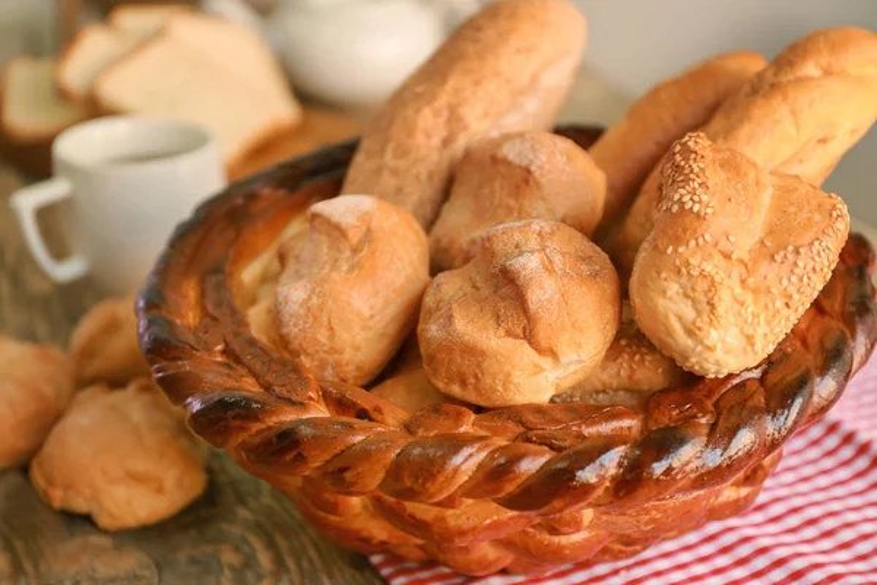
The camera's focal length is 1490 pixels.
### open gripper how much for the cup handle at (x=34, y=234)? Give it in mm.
29mm.

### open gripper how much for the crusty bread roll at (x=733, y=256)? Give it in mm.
73mm.

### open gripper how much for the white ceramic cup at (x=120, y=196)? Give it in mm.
74mm.

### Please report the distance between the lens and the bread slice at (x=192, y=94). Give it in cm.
91.6cm.

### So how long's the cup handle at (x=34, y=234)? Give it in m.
0.050m.

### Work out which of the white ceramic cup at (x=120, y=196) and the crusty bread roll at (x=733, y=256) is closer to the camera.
The crusty bread roll.

